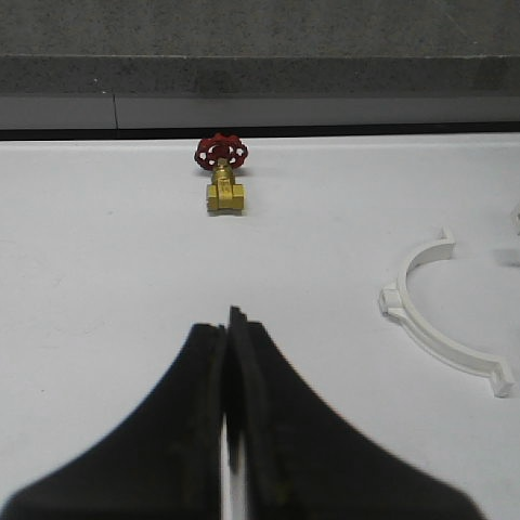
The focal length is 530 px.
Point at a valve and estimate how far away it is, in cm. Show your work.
Pixel: (220, 154)
Endpoints: (221, 133), (221, 209)
Size in the image = 209 − 133 = 76 px
Actual size ≈ 7.4 cm
Distance from the camera = focal length × actual size / size in the image = 530 × 7.4 / 76 = 51.6 cm
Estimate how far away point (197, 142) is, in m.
0.575
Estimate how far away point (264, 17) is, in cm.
57.1
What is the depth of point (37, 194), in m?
0.507
